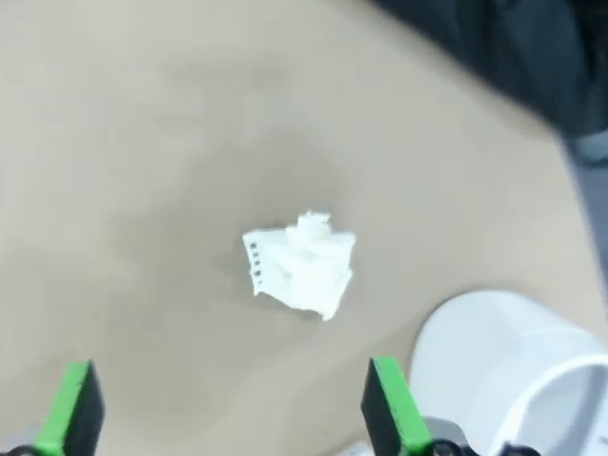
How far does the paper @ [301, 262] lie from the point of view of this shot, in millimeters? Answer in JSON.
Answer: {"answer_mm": 336}
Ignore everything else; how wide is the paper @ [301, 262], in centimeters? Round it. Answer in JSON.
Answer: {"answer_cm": 8}
